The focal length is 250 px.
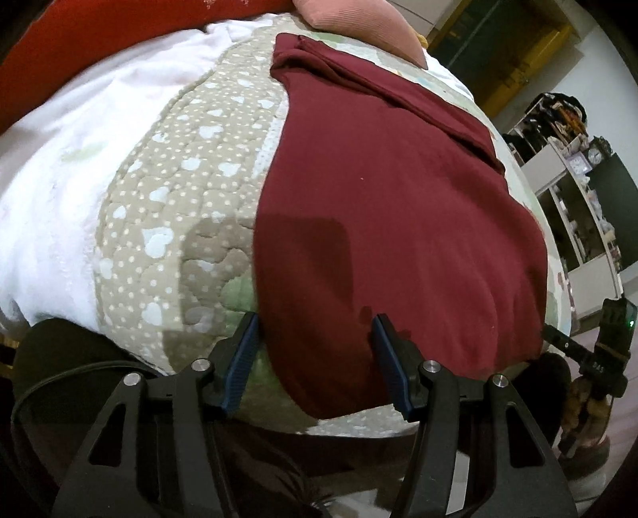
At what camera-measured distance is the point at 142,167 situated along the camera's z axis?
0.384 feet

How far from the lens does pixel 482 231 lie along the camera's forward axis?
20.2 centimetres

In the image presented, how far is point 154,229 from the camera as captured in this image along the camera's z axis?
0.109 metres

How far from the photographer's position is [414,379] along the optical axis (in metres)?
0.071

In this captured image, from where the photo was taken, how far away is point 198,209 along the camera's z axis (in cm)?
12.4

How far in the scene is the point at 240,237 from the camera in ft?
0.422

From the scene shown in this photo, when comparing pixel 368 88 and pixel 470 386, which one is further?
pixel 368 88

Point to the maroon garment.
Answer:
(382, 222)

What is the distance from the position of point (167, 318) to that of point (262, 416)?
3.13 inches

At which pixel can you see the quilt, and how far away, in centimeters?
(179, 191), 12.3 centimeters

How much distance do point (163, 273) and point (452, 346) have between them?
0.601ft

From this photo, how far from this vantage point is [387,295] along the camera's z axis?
0.141 meters

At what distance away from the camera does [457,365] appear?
140 millimetres

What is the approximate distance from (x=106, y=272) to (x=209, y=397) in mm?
93

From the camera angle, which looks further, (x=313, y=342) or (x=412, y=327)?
(x=412, y=327)

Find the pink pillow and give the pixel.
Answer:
[359,24]

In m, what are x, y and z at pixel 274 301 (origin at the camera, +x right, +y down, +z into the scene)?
(-0.020, 0.020, 0.118)

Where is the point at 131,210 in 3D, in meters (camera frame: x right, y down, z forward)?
(-0.103, -0.028, 0.106)

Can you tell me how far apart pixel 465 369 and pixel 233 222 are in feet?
0.609

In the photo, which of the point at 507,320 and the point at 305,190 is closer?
the point at 305,190
